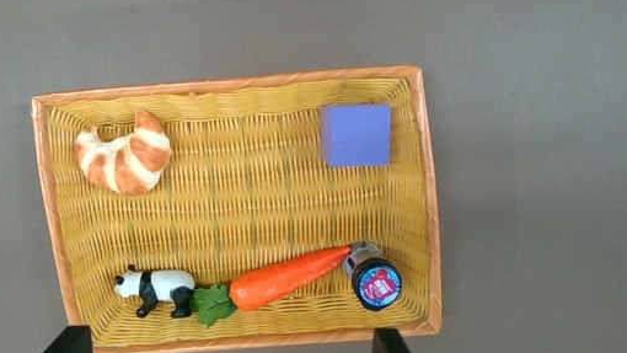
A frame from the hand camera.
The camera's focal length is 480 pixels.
Q: What's the depth of the basket in this frame (m)? Tell me briefly.
A: I'd say 0.547 meters.
Q: how wide the basket is (m)? Tell me briefly.
A: roughly 0.277 meters
Q: Give me the longest visible dimension of the basket. Report lengths in m. Tell me briefly.
A: Maybe 0.395 meters.
